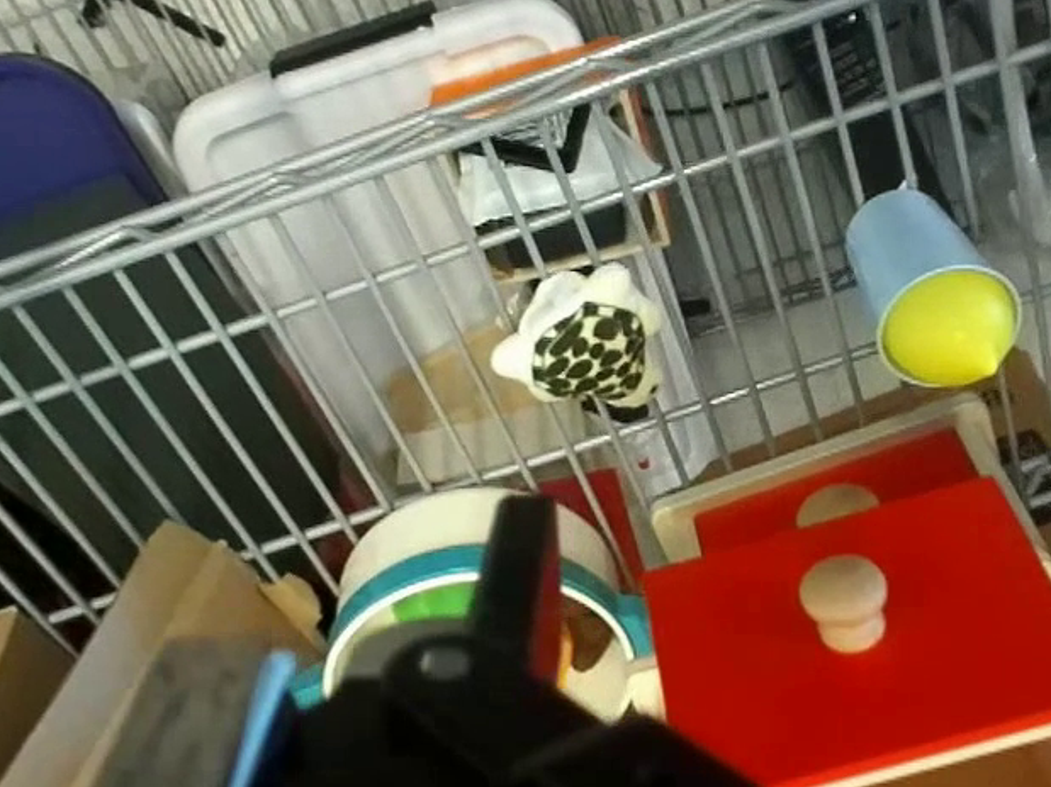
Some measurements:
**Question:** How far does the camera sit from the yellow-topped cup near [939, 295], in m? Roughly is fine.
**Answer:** 0.41 m

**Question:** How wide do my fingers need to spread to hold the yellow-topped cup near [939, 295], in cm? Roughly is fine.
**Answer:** 4 cm

